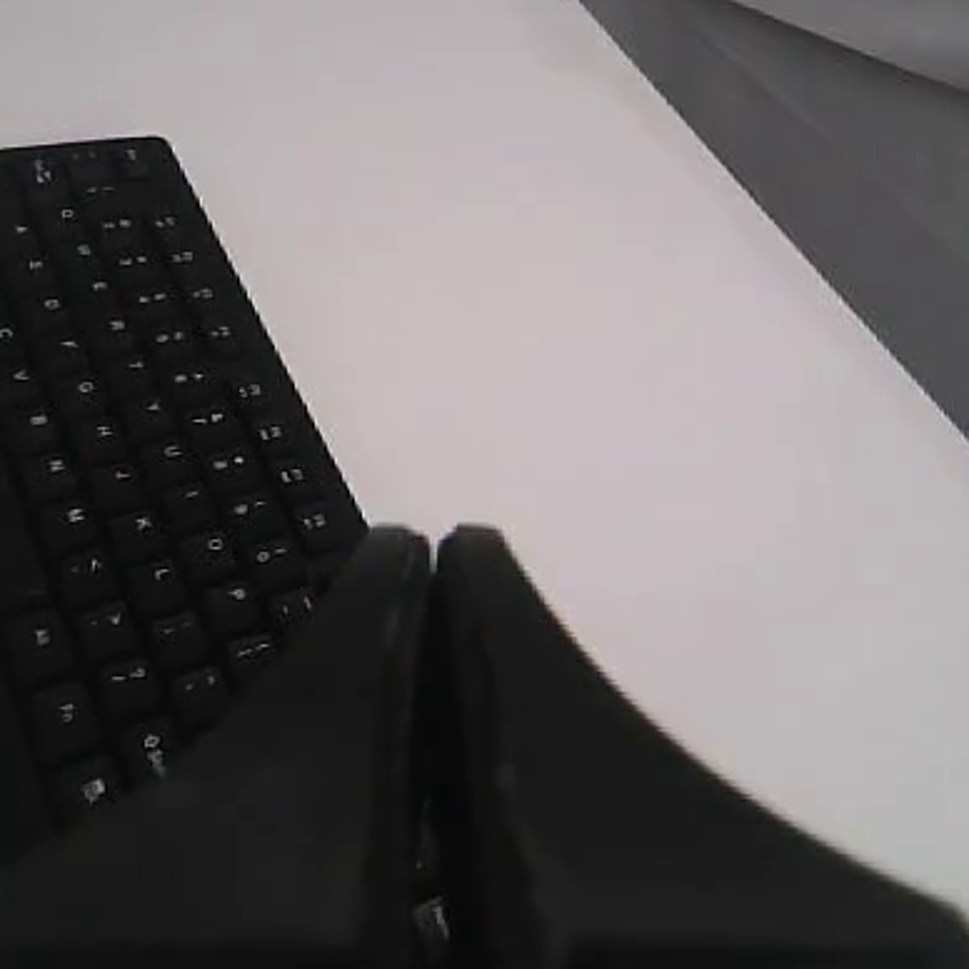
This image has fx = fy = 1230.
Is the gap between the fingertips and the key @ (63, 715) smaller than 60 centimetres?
Yes.
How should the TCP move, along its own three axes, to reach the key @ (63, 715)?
Left: 9.7 centimetres, down: 14.5 centimetres, forward: 18.5 centimetres.
